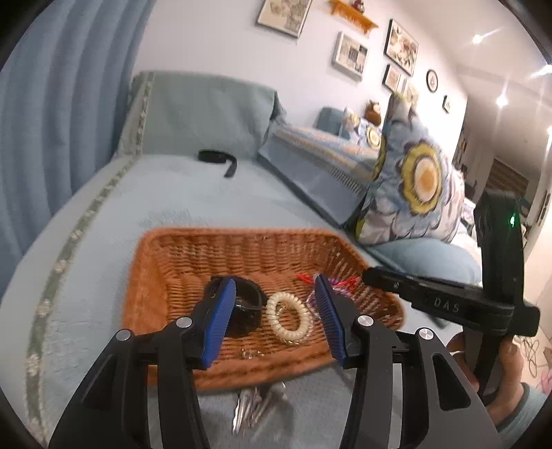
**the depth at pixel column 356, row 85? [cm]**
about 127.9 cm

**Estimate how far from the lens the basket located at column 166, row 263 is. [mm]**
about 241 mm

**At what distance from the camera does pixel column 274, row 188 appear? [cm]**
about 72.5 cm

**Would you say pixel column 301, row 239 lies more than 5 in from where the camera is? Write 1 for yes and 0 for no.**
1

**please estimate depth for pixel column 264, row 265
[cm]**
about 29.9 cm

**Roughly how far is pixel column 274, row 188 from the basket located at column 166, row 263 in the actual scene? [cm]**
about 53.4 cm

